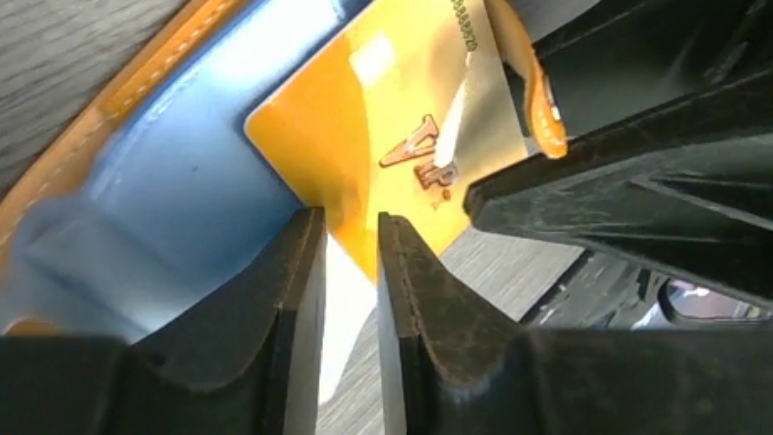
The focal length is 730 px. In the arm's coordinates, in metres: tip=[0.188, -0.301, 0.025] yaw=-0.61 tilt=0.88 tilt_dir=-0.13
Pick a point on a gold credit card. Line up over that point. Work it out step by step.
Gold credit card: pixel (387, 125)
Spot straight below the gripper: (344, 223)
Error right in the image ≈ 0.008 m
Error up in the image ≈ 0.022 m
Image right, in the arm's axes = (cos(yaw), sin(yaw)) = (cos(-0.61), sin(-0.61)) = (0.820, -0.573)
Image up, in the arm's axes = (-sin(yaw), cos(yaw)) = (0.573, 0.820)
Move = error right * image right + error up * image up = 0.008 * (0.820, -0.573) + 0.022 * (0.573, 0.820) = (0.019, 0.013) m
Target = tip + move = (0.188, -0.301) + (0.019, 0.013) = (0.207, -0.288) m
Length of the move = sqrt(0.019^2 + 0.013^2) = 0.023 m
Lined up before the move (within 0.02 m)? 0.023 >= 0.02, so no
